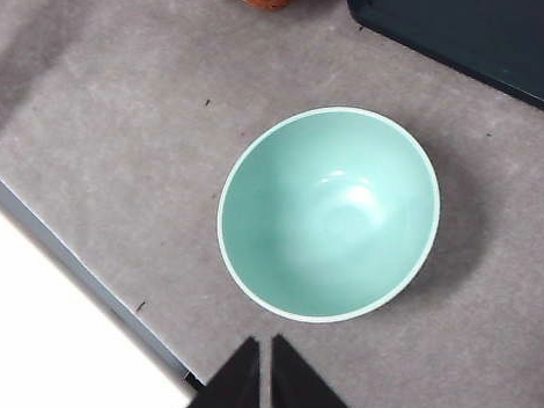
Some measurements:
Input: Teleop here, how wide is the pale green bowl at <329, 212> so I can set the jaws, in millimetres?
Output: 119mm.
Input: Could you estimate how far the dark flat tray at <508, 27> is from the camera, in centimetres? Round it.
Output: 32cm.
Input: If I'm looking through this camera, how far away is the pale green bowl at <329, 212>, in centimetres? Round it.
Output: 33cm.
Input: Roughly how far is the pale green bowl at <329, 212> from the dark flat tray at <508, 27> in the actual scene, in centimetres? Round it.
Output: 16cm.
